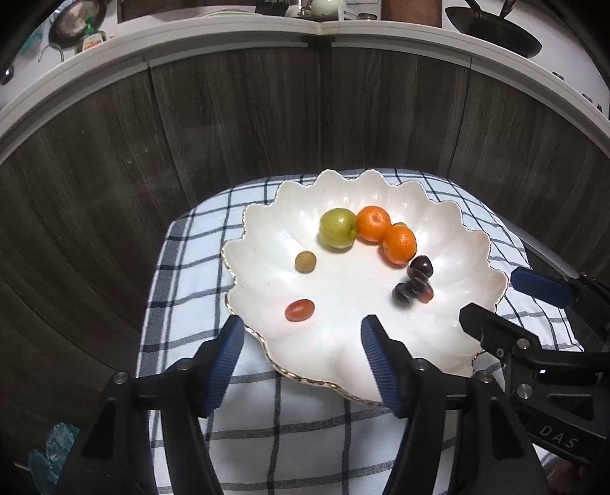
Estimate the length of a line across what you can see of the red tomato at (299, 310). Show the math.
True span ≈ 2.8 cm
Edges: (284, 310), (314, 310)
Span in the image = 314 - 284 = 30 px
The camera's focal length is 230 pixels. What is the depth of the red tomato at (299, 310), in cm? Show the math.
Depth = focal length · true span / span in the image = 230 · 2.8 / 30 = 21.5 cm
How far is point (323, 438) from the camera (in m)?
0.153
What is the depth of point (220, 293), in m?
0.255
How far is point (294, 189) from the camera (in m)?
0.284
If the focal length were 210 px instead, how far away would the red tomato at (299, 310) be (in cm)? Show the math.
Depth = focal length · true span / span in the image = 210 · 2.8 / 30 = 19.6 cm
